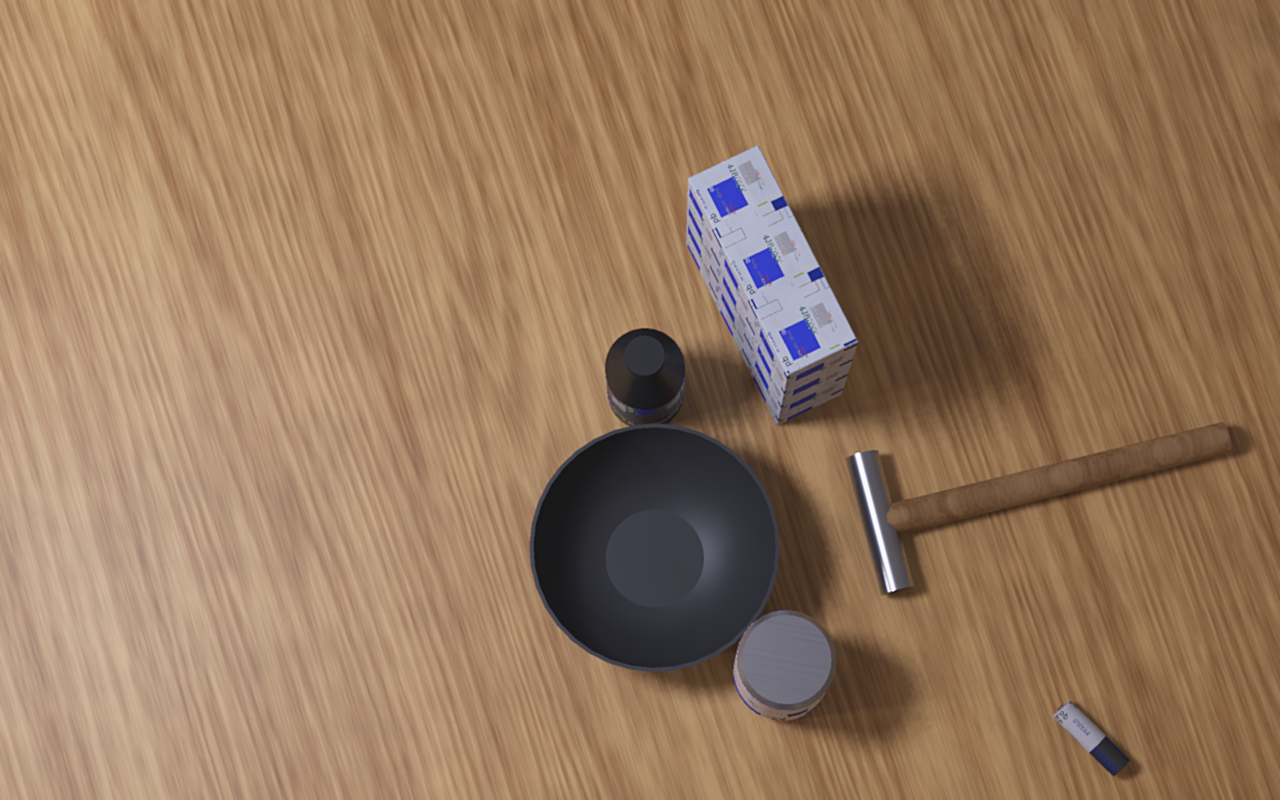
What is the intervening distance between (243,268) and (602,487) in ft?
1.109

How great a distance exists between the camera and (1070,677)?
93.16 inches

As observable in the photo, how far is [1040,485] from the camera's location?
236.8 centimetres

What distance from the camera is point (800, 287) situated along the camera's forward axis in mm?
2208

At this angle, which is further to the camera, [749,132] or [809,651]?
[749,132]

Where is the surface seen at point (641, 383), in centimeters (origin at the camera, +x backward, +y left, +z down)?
(-228.3, -0.1, -1.2)

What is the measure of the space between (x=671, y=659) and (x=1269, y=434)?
505 mm

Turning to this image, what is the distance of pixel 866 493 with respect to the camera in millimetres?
2368

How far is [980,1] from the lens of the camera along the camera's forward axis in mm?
2465

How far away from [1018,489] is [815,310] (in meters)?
0.268

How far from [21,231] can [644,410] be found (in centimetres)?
53.0

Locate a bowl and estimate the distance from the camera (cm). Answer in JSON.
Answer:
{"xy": [654, 547], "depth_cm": 238.3}

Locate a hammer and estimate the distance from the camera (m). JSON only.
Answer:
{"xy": [1005, 491], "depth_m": 2.367}

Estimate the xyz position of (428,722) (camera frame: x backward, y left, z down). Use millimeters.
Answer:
(-2364, 163, 249)

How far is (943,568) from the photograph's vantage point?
2.382m

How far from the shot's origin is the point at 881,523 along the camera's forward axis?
2.362 metres

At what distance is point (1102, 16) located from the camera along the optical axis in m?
2.462
